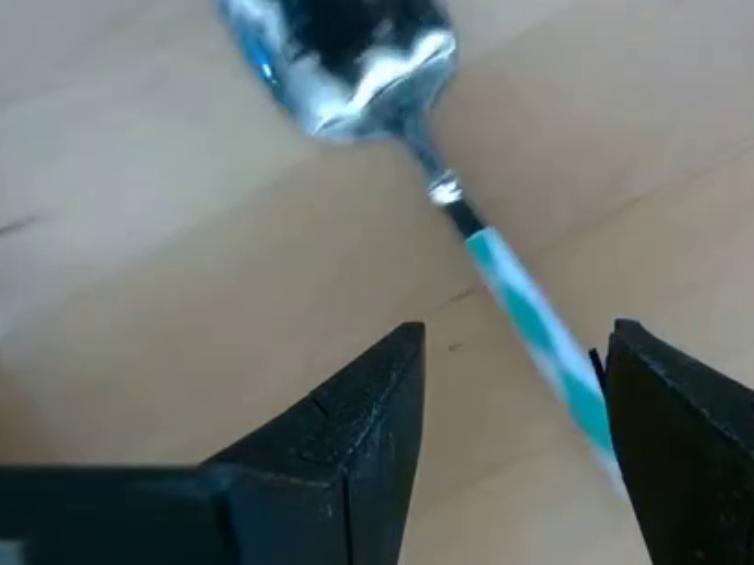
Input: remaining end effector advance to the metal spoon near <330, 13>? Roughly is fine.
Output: About 3 centimeters
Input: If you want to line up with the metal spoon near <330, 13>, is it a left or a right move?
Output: Left
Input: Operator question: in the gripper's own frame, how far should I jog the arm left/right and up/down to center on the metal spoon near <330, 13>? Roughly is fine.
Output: 4 centimeters left / 6 centimeters up
